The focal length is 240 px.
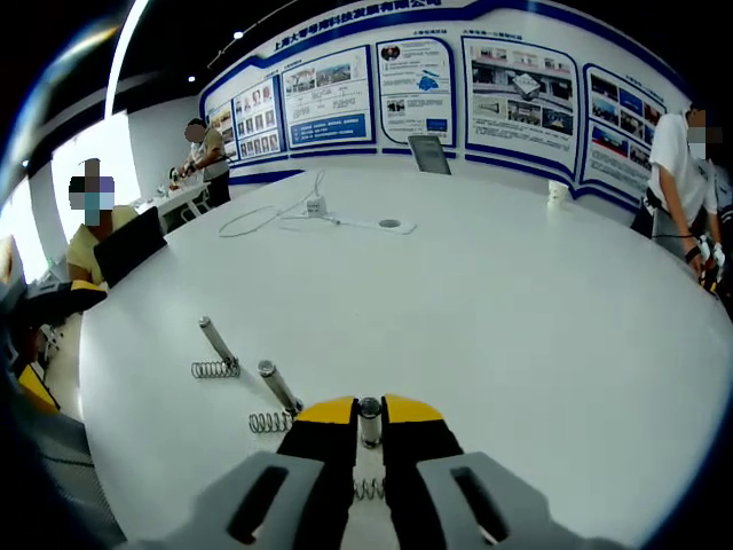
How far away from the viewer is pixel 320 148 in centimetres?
233.9

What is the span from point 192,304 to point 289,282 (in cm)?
15.2

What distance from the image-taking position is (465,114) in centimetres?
147.9

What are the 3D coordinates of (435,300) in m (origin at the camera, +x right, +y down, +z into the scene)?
(0.072, 0.019, 0.260)

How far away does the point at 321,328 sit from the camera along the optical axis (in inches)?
9.23

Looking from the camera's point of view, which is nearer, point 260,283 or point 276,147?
point 260,283

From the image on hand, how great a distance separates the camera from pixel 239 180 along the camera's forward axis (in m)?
3.329

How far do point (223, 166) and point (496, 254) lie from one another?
8.733 feet

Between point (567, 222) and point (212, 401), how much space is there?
791mm

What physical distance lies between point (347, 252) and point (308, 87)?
2.665 metres

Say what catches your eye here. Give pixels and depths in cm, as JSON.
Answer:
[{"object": "spring", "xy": [369, 489], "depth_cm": 10.5}]

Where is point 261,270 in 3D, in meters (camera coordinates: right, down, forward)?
(-0.162, -0.018, 0.332)

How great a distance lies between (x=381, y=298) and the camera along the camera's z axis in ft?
0.883

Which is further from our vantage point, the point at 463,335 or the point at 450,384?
the point at 463,335

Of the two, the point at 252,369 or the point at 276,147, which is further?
the point at 276,147

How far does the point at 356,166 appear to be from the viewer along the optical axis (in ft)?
7.465

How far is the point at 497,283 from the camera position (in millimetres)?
279

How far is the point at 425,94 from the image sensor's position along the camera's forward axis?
1526mm
